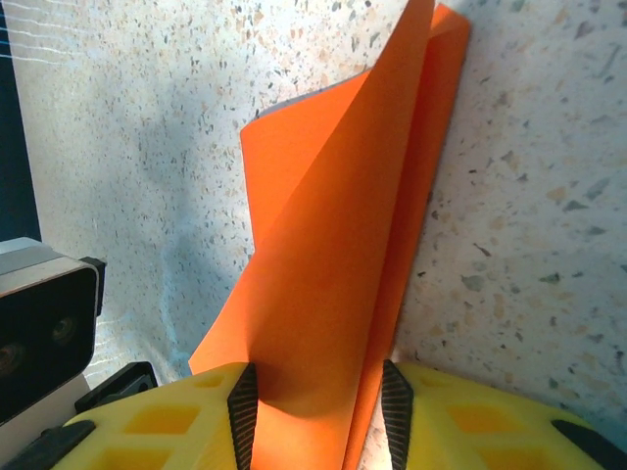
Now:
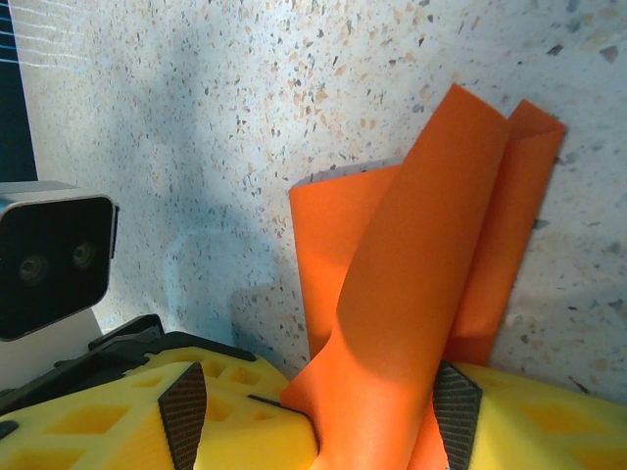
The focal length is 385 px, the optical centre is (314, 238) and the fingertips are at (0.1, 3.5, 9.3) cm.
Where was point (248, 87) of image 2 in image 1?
[199, 26]
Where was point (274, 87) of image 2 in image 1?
[220, 19]
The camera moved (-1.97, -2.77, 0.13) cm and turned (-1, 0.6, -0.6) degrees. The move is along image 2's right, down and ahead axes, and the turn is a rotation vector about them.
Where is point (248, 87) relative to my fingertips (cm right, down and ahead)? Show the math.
Match in image 1: (199, 26)
Lens distortion: small
Without the rotation = (199, 26) rotated by (1, -0.6, 0.6) degrees = (196, 15)
Disparity in y = 15 - 87 = -72 px
Pixels from centre = 15 - 238 = -223 px
Depth = (focal length × move down - pixels from centre × move ahead) / disparity = (385 × (-2.77) - (-223) × 0.13) / (-72) = (-1066.45 - (-28.99)) / (-72) = -1037.46 / (-72) = 14.4 cm
Right of the camera = (x - centre x) × depth / focal length = (248 - 314) × 14.4 / 385 = -2.5 cm
Down from the camera = (y - centre y) × depth / focal length = (87 - 238) × 14.4 / 385 = -5.6 cm
From the fingertips = (right, down, depth) - fingertips = (-2.5, -5.6, 14.4) - (0.1, 3.5, 9.3) = (-2.6, -9.1, 5.1) cm
Would closing now pinch that exact spot? no
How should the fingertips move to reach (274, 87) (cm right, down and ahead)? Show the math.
Match in image 1: (220, 19)
Lens distortion: small
Without the rotation = (220, 19) rotated by (1, -0.6, 0.6) degrees = (217, 8)
Disparity in y = 8 - 87 = -79 px
Pixels from centre = 8 - 238 = -230 px
Depth = (focal length × move down - pixels from centre × move ahead) / disparity = (385 × (-2.77) - (-230) × 0.13) / (-79) = (-1066.45 - (-29.9)) / (-79) = -1036.55 / (-79) = 13.1 cm
Right of the camera = (x - centre x) × depth / focal length = (274 - 314) × 13.1 / 385 = -1.4 cm
Down from the camera = (y - centre y) × depth / focal length = (87 - 238) × 13.1 / 385 = -5.1 cm
From the fingertips = (right, down, depth) - fingertips = (-1.4, -5.1, 13.1) - (0.1, 3.5, 9.3) = (-1.5, -8.6, 3.8) cm
Would closing now pinch that exact spot? no
